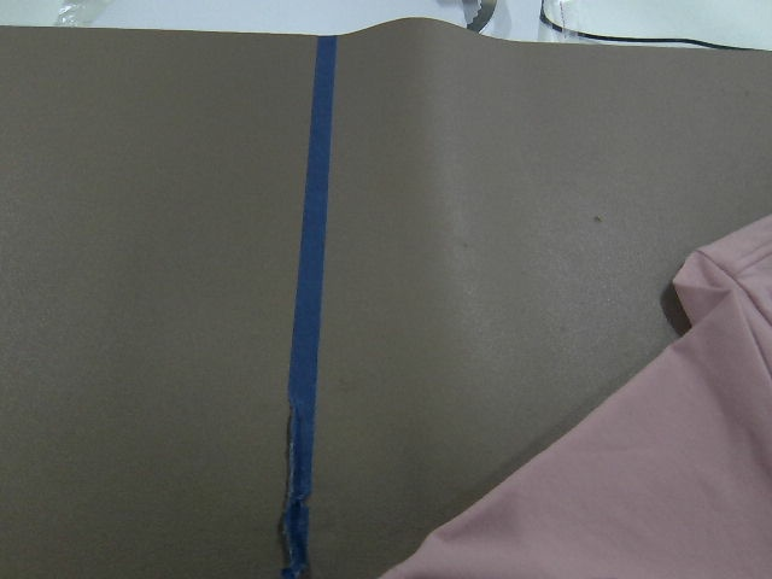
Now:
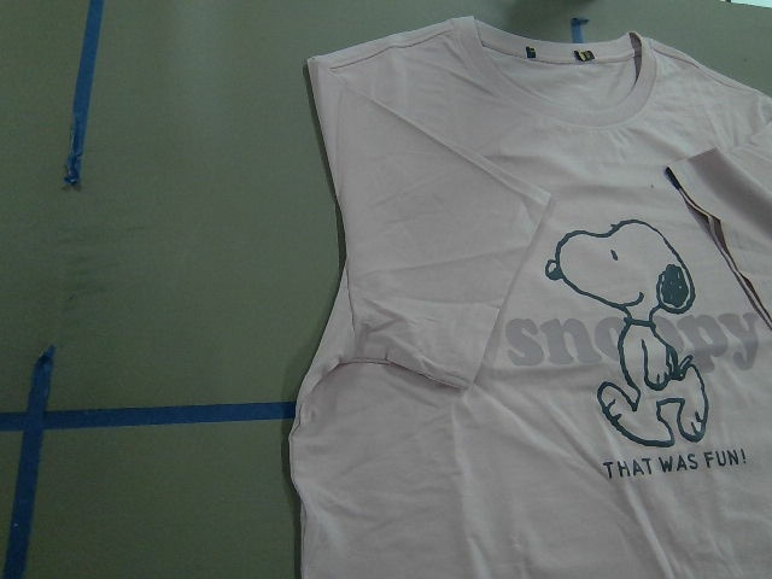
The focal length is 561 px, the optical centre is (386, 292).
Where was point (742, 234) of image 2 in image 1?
out of view
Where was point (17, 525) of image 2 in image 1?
out of view
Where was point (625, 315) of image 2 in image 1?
out of view
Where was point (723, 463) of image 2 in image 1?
out of view
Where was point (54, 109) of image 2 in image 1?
[255, 388]
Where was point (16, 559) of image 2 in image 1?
out of view
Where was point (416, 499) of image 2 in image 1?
out of view
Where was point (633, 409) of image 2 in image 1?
out of view
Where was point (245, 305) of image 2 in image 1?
out of view
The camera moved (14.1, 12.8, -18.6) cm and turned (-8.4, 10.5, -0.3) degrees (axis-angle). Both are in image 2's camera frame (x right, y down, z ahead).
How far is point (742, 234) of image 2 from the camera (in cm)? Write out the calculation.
In image 1: out of view, so can't triangulate
Depth by eye ≈ 45.8 cm
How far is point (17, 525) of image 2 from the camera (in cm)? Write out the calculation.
In image 1: out of view, so can't triangulate
Depth by eye ≈ 28.6 cm
